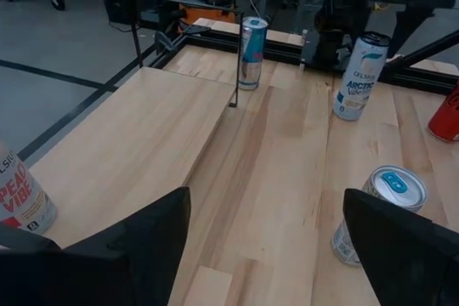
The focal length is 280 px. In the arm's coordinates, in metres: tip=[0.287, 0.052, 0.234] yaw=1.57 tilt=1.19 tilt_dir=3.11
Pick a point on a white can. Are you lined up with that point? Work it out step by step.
White can: pixel (14, 202)
Going straight down, the gripper lands: below the picture
Offset right in the picture ≈ -0.223 m
Offset up in the picture ≈ 0.093 m
Picture right, in the arm's axes = (cos(yaw), sin(yaw)) = (cos(1.57), sin(1.57)) = (0.001, 1.000)
Picture up, in the arm's axes = (-sin(yaw), cos(yaw)) = (-1.000, 0.001)
Move = offset right × picture right + offset up × picture up = -0.223 × (0.001, 1.000) + 0.093 × (-1.000, 0.001) = (-0.093, -0.223) m
Target = tip + move = (0.287, 0.052) + (-0.093, -0.223) = (0.194, -0.171) m
Distance to move = √((-0.093)² + (-0.223)²) = 0.242 m
Lined up (within 0.02 m)? 0.242 ≥ 0.02, so no
